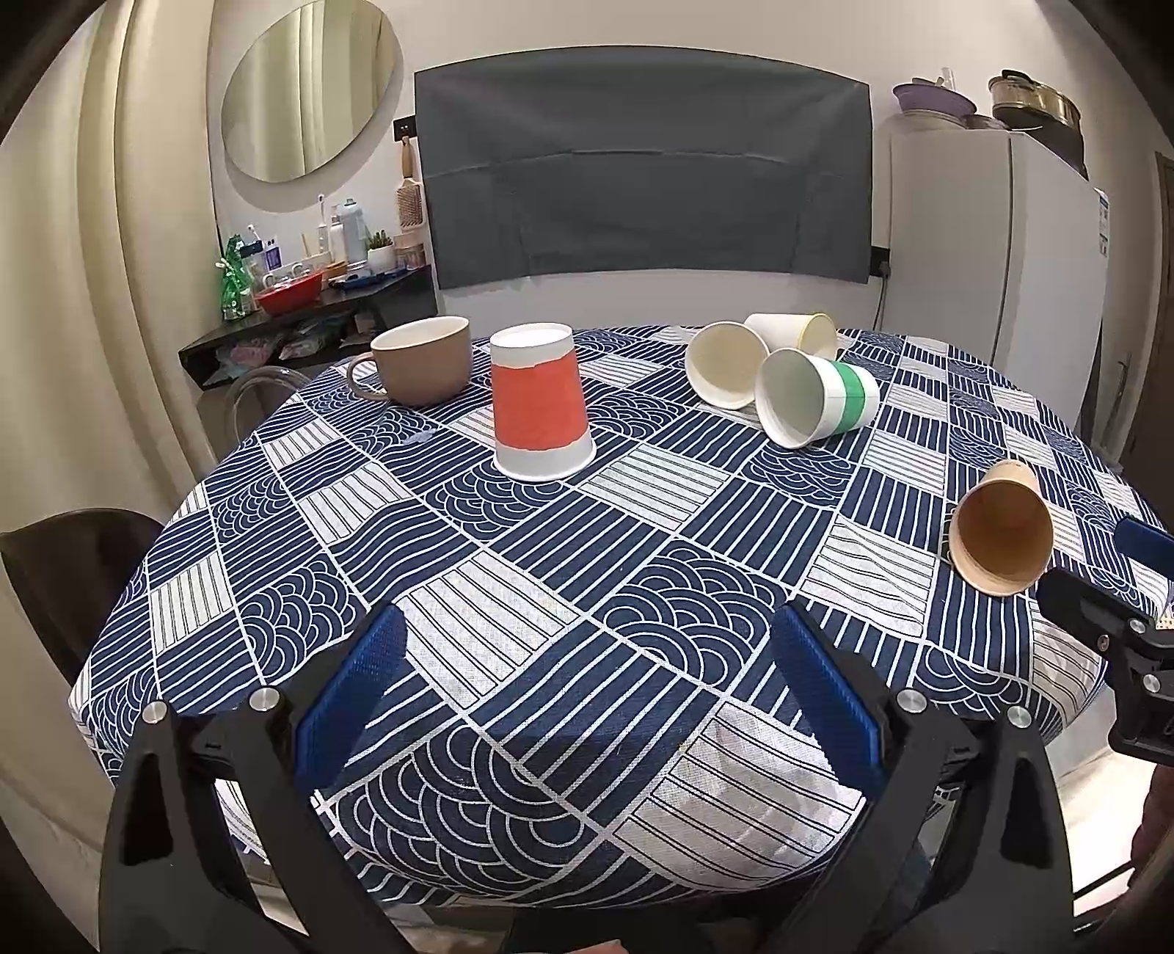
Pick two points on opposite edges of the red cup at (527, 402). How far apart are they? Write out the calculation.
Physical size ~ 5.9 cm
Endpoints: (492, 404), (584, 401)
Size in the image = sqrt((584 - 492)**2 + (404 - 401)**2) = 92 px
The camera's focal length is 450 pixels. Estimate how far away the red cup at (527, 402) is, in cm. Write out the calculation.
Depth = focal length * physical size / size in the image = 450 * 5.9 / 92 = 28.9 cm
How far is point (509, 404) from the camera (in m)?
0.28
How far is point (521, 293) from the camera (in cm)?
105.0
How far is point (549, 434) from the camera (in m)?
0.29
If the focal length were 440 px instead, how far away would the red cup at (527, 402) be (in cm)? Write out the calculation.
Depth = focal length * physical size / size in the image = 440 * 5.9 / 92 = 28.2 cm
